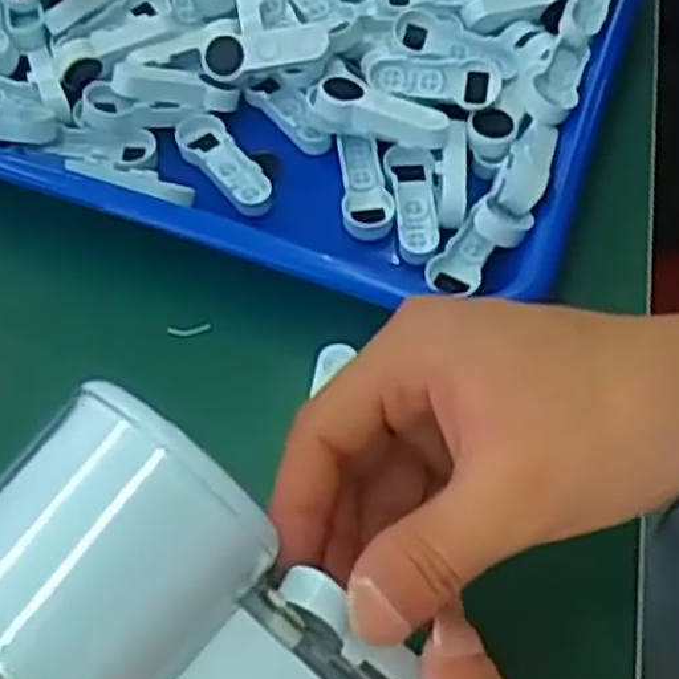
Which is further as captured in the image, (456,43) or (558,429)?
(456,43)

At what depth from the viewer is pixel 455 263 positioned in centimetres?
37.0

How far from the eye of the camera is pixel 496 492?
23.0 centimetres

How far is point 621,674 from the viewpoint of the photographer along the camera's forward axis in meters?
0.278

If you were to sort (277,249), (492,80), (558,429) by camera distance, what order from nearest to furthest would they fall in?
(558,429) → (277,249) → (492,80)

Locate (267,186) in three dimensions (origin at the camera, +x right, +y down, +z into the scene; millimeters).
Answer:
(-27, -57, 383)

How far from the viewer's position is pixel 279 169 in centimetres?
39.5

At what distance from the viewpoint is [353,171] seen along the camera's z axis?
1.290 ft

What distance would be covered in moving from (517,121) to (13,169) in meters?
0.186

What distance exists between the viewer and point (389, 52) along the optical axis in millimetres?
398

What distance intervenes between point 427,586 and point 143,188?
20.1cm

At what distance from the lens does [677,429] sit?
23.4cm

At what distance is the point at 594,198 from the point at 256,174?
0.458 feet

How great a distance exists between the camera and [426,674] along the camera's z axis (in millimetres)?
239

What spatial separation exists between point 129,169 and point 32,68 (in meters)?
0.061

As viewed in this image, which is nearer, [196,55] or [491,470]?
[491,470]

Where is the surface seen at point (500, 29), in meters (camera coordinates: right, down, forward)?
(0.065, -0.124, 0.410)

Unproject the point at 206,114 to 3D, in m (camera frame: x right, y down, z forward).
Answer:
(-0.052, -0.087, 0.399)

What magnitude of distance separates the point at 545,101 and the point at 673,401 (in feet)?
0.572

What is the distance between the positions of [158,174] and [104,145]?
2.9 cm

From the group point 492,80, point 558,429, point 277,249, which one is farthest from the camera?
point 492,80

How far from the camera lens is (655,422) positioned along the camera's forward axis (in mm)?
233

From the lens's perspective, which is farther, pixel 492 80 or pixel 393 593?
pixel 492 80
